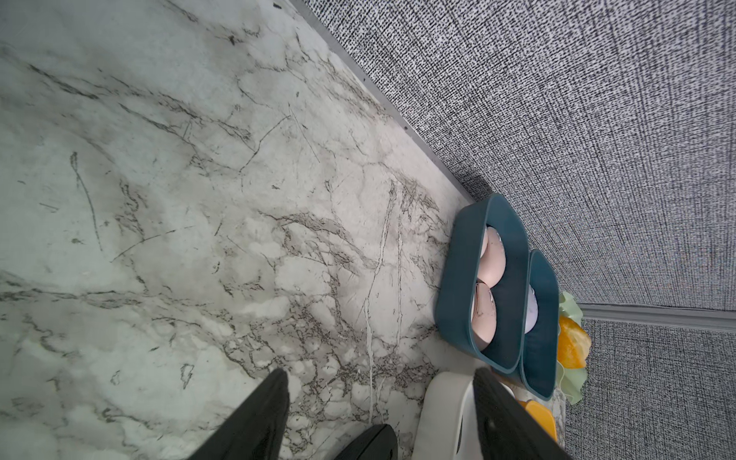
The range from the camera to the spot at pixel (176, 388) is 182mm.
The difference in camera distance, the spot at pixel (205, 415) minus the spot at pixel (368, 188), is -129mm.
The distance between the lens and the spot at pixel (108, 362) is 163mm.
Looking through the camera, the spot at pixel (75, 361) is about 155mm away.
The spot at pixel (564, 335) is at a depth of 549mm.
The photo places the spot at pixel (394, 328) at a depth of 323mm.
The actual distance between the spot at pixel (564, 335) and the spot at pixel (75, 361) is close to 715mm.
